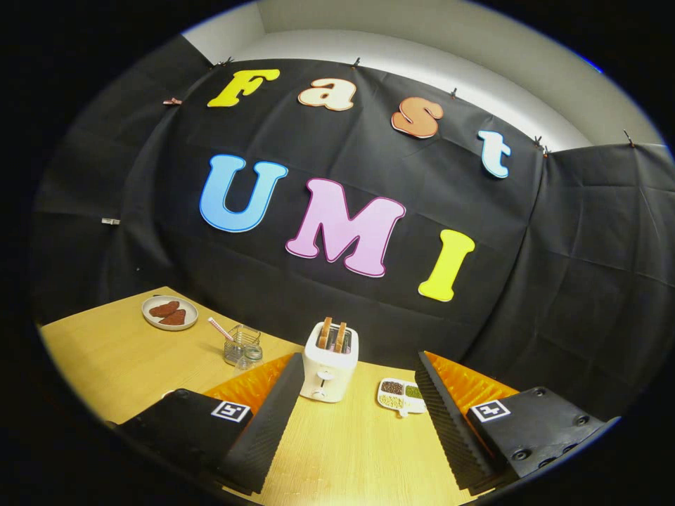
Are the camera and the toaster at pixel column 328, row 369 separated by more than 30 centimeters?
Yes.
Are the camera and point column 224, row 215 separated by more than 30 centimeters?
Yes.
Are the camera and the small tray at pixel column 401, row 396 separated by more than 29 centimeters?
Yes.
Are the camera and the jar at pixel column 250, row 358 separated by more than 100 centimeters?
No.
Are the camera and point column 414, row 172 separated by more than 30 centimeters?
Yes.
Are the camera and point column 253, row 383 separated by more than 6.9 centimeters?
Yes.
